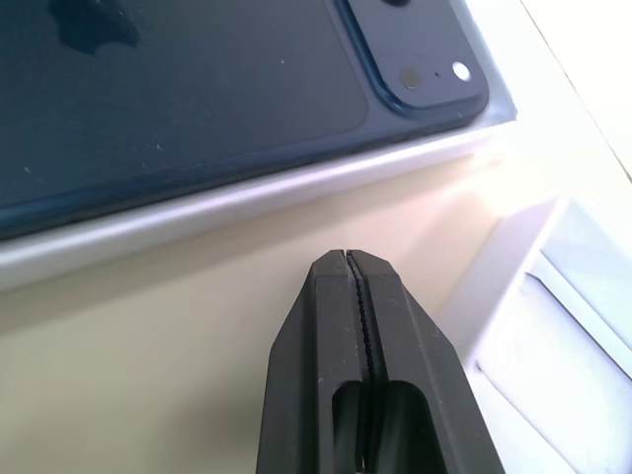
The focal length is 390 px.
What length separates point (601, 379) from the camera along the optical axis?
134 mm

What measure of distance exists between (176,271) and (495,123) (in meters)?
0.12

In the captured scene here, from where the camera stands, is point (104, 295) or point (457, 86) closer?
point (104, 295)

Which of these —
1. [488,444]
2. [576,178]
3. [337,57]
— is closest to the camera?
[488,444]

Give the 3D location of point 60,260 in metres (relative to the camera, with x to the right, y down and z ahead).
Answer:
(-0.052, 0.005, 0.080)

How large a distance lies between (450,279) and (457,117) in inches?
1.98

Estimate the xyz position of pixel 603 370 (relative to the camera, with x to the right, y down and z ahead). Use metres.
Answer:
(0.103, 0.047, 0.136)

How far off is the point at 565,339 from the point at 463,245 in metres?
0.05

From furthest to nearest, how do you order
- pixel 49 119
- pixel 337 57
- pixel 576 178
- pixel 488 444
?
1. pixel 576 178
2. pixel 337 57
3. pixel 49 119
4. pixel 488 444

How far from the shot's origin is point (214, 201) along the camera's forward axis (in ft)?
0.29

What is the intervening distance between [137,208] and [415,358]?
2.47 inches

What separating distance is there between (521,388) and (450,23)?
0.393 feet

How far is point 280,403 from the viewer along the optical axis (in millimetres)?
57

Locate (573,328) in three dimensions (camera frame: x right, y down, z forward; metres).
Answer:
(0.092, 0.032, 0.135)

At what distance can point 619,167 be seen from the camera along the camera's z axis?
0.18 meters

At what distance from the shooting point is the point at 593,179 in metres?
0.17

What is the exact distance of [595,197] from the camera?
16.4 cm

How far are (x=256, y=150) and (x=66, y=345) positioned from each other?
5.8 centimetres

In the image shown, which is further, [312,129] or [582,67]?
[582,67]

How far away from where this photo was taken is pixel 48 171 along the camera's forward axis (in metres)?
0.07

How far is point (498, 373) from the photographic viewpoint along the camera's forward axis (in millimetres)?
119

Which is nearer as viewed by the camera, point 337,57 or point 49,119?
point 49,119

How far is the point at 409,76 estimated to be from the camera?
0.366 feet
